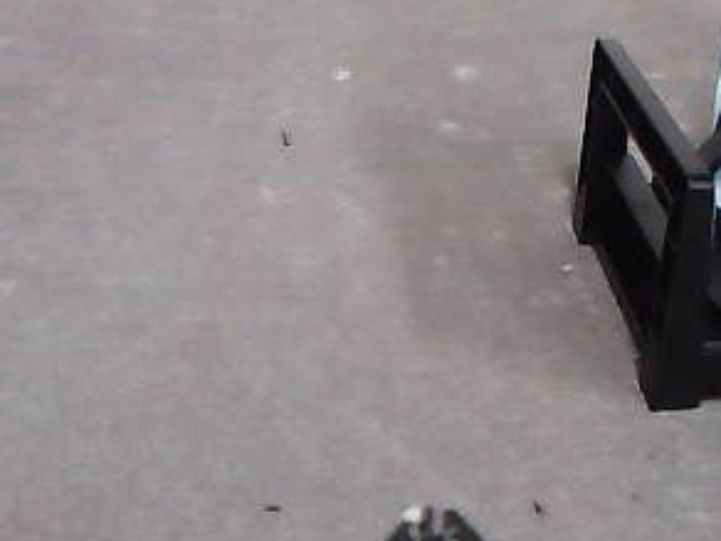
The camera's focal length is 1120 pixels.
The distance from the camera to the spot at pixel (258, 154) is 50.0 cm.
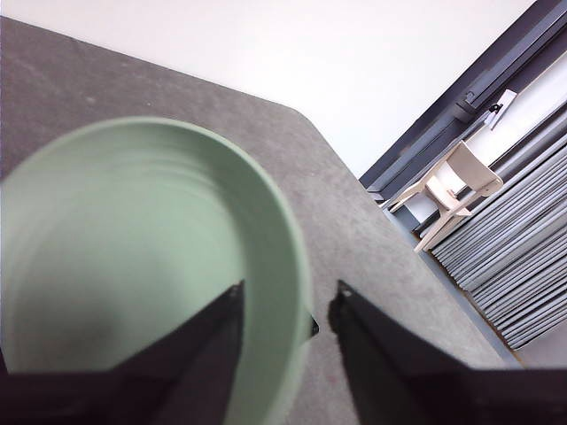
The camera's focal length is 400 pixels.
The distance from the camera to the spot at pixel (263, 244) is 23.4 cm.
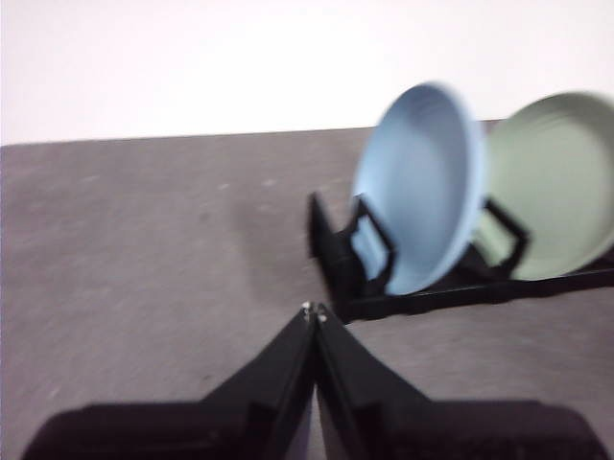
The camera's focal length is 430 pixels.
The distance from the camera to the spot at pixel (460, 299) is 42.1 cm.
